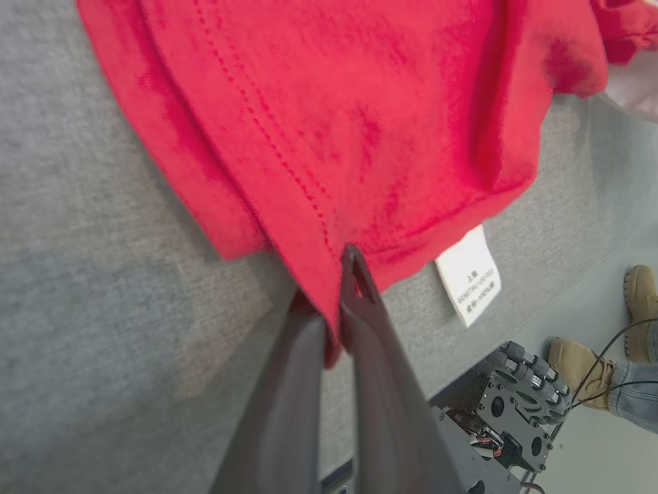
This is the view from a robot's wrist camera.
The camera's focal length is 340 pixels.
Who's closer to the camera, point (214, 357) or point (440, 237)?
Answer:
Point (214, 357).
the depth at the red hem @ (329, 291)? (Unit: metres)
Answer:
Roughly 0.083 m.
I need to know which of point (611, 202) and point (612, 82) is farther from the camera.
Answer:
Point (611, 202).
